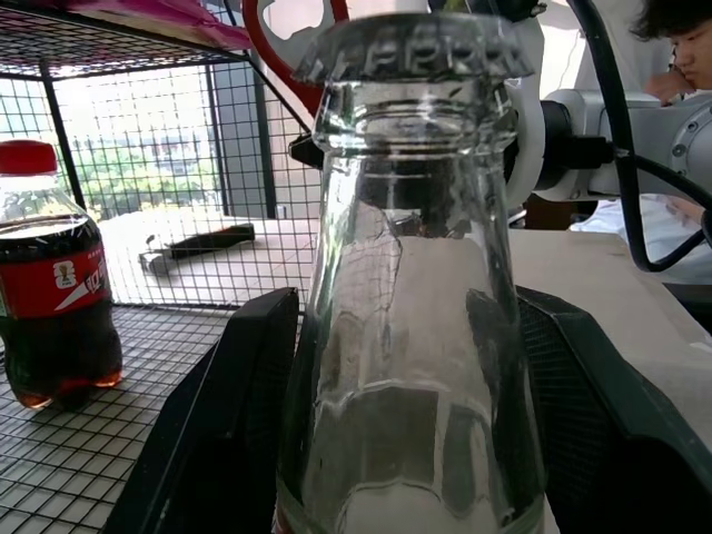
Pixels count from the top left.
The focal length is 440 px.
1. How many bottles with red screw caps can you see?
There is one bottle with a red screw cap.
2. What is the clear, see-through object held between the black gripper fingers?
It is a clear glass bottle with a crimped metal cap.
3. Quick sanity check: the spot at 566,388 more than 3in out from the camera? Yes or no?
No
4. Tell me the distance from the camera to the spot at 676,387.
10.2in
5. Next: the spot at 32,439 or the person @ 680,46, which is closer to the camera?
The spot at 32,439
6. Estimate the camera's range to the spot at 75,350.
10.6in
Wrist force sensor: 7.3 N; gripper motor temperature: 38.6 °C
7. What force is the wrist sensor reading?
7.3 N
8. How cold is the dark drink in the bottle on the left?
Can't tell from a photo.
